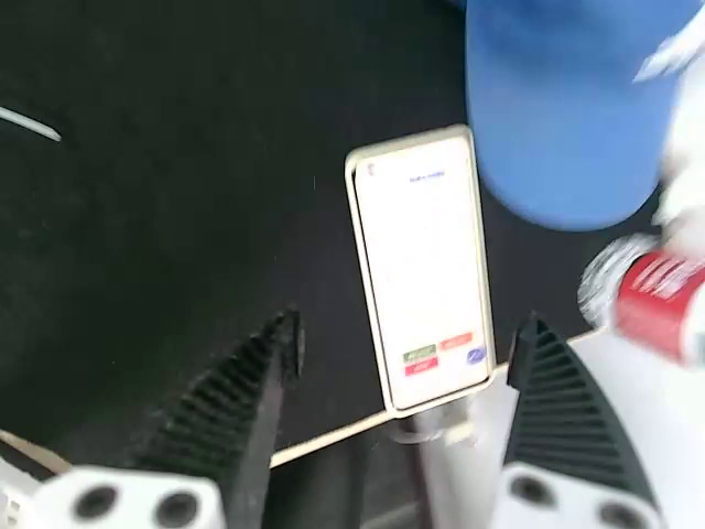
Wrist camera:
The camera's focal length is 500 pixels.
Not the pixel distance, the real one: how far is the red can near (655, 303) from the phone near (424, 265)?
13.4 cm

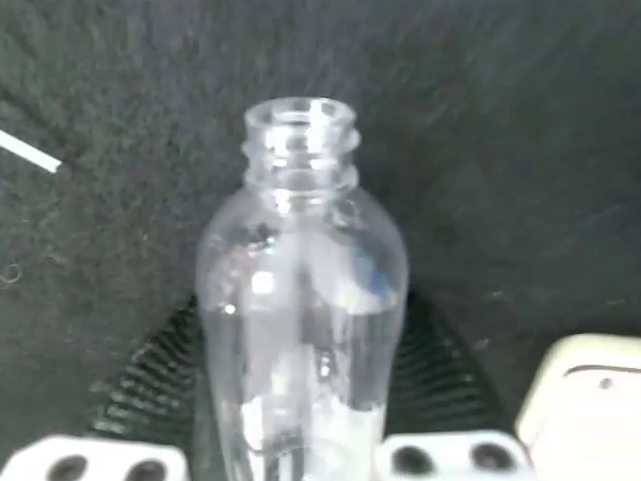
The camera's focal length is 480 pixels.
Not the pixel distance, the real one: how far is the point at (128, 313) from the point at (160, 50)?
7.5 cm

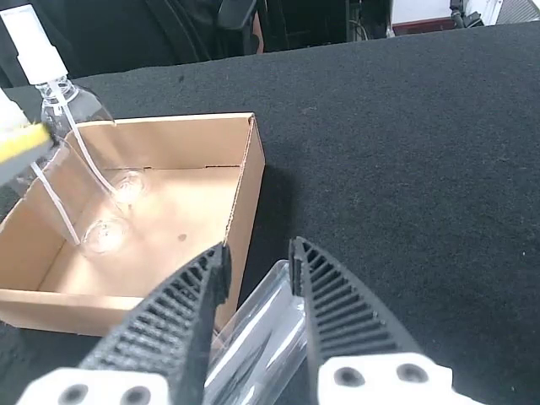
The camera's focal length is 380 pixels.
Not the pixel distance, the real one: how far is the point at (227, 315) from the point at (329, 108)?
20.0 cm

